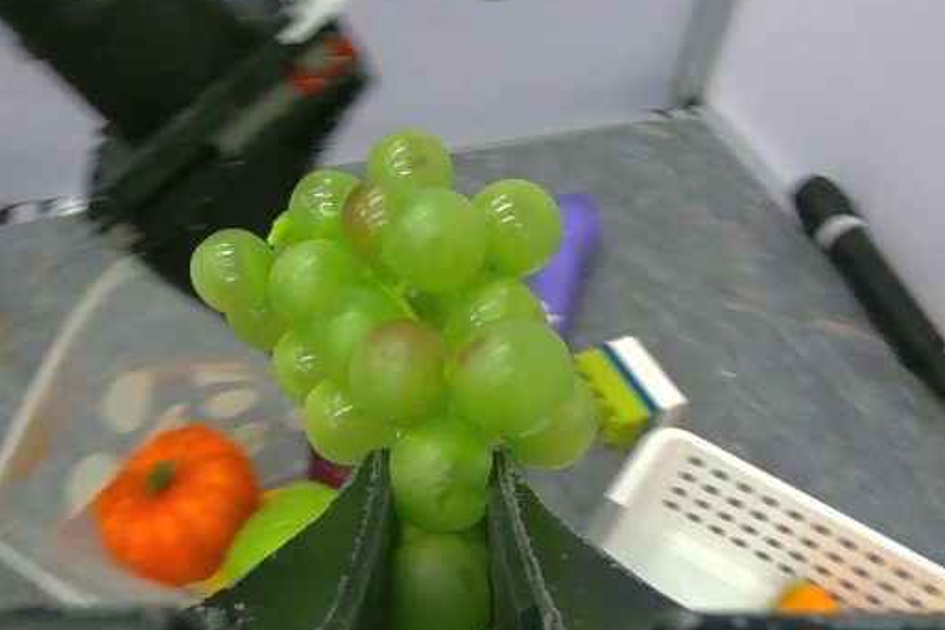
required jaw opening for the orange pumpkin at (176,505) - 2.9 inches.
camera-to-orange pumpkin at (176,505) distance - 15.0 inches.
